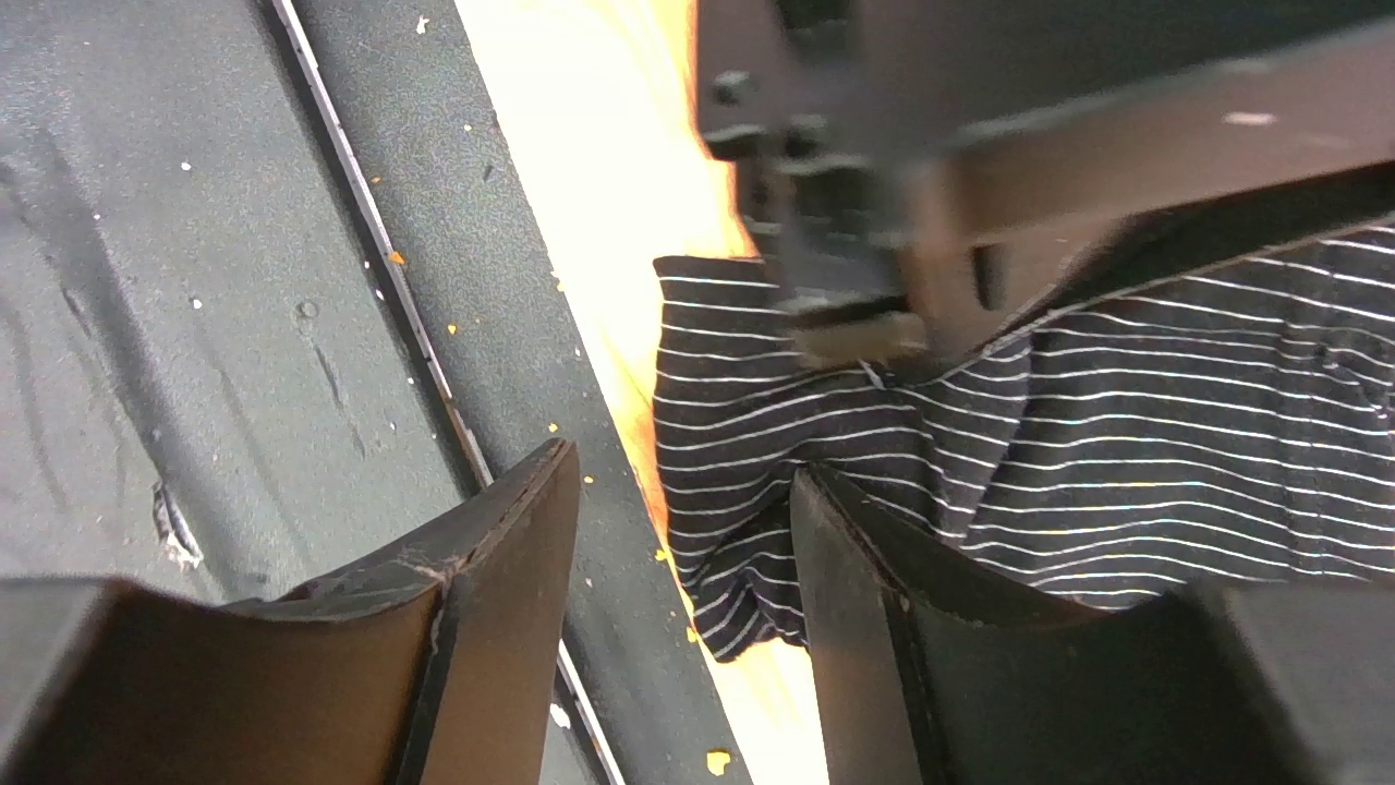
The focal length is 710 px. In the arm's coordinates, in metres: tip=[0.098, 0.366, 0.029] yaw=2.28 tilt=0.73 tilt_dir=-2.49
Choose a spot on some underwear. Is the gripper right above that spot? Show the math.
Underwear: at (1148, 441)
Going straight down, the gripper lands at: (684, 462)
Gap right in the picture ≈ 0.103 m
Gap up in the picture ≈ 0.004 m
Picture right, in the arm's axes = (cos(yaw), sin(yaw)) = (cos(2.28), sin(2.28)) = (-0.651, 0.759)
Picture up, in the arm's axes = (-sin(yaw), cos(yaw)) = (-0.759, -0.651)
Move = gap right × picture right + gap up × picture up = 0.103 × (-0.651, 0.759) + 0.004 × (-0.759, -0.651) = (-0.070, 0.076) m
Target = tip + move = (0.098, 0.366) + (-0.070, 0.076) = (0.028, 0.442) m
Length of the move = √((-0.070)² + 0.076²) = 0.103 m
Lined up (within 0.02 m)? 0.103 ≥ 0.02, so no
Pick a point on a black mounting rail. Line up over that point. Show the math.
Black mounting rail: at (353, 168)
Going straight down, the gripper lands at: (684, 462)
Gap right in the picture ≈ -0.078 m
Gap up in the picture ≈ 0.068 m
Picture right, in the arm's axes = (cos(yaw), sin(yaw)) = (cos(2.28), sin(2.28)) = (-0.651, 0.759)
Picture up, in the arm's axes = (-sin(yaw), cos(yaw)) = (-0.759, -0.651)
Move = gap right × picture right + gap up × picture up = -0.078 × (-0.651, 0.759) + 0.068 × (-0.759, -0.651) = (-0.001, -0.103) m
Target = tip + move = (0.098, 0.366) + (-0.001, -0.103) = (0.097, 0.263) m
Length of the move = √((-0.001)² + (-0.103)²) = 0.103 m
Lined up to begin with (within 0.02 m)? 0.103 ≥ 0.02, so no
